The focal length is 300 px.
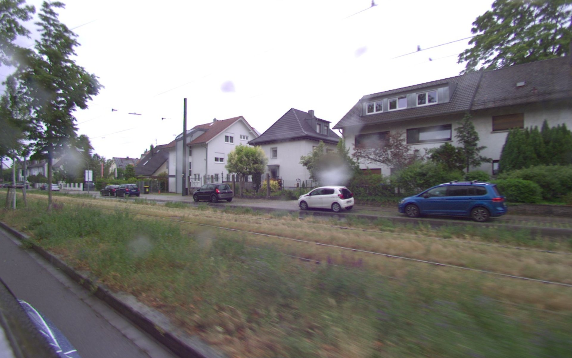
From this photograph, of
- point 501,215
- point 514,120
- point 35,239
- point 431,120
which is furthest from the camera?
point 431,120

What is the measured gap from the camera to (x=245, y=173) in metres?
31.0

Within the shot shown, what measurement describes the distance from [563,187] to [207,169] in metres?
35.5

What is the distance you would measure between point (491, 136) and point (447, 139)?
8.47 feet

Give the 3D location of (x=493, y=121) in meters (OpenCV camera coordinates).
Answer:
(14.10, -3.64, 19.74)

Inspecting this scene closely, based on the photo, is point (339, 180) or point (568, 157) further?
point (339, 180)

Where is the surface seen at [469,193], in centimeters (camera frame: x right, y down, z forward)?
(814, 65, 1287)

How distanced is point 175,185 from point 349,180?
33.2 m

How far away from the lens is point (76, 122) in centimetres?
1006

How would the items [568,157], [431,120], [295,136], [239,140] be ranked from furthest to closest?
[239,140] → [295,136] → [431,120] → [568,157]

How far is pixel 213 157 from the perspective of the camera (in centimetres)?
4142

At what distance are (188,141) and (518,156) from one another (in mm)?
37650

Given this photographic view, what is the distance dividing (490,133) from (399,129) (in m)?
6.09

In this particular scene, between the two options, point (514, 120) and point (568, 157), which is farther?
point (514, 120)

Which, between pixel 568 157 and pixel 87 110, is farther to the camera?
pixel 568 157

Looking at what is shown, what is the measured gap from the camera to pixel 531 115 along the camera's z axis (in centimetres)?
1838

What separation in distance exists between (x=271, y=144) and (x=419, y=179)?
22.0 metres

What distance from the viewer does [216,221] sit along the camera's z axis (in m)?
11.6

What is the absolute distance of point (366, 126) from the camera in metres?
24.7

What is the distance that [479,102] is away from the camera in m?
20.2

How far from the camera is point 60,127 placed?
964 centimetres

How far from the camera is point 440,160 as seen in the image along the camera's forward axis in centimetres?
1946

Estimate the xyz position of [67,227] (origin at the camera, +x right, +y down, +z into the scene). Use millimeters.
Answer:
(-5849, 1323, 8133)
